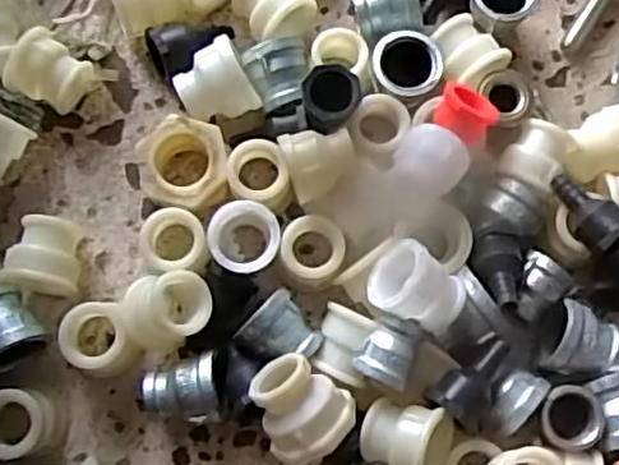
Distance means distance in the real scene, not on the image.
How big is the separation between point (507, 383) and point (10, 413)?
0.910 ft

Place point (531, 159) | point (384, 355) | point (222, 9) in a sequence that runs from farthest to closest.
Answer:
1. point (222, 9)
2. point (531, 159)
3. point (384, 355)

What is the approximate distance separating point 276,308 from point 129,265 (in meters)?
0.10

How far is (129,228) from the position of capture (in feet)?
1.55

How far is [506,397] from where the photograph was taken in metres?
0.42

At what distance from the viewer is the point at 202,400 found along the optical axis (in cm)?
42.4

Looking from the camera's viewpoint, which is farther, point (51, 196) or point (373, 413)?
point (51, 196)

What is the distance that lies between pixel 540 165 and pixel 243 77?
18.0cm

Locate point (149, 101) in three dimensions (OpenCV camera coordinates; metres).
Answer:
(-0.101, -0.083, 0.492)

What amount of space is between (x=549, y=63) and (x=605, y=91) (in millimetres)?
40

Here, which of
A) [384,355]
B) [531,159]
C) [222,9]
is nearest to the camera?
[384,355]

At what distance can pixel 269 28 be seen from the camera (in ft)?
1.52

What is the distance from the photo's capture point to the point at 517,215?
0.44m

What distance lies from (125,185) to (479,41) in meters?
0.23

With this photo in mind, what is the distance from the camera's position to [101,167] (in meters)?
0.48

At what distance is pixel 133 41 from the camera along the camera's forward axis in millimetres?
492

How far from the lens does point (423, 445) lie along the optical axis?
1.291ft

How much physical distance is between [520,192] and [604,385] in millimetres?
117

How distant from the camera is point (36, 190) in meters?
0.48

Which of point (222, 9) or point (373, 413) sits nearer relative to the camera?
point (373, 413)

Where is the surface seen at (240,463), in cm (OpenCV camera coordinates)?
(-4.0, 13.3, 44.9)

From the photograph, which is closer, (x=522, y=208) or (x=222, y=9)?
(x=522, y=208)

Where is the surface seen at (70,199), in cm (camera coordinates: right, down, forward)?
(-14.7, -2.0, 48.0)
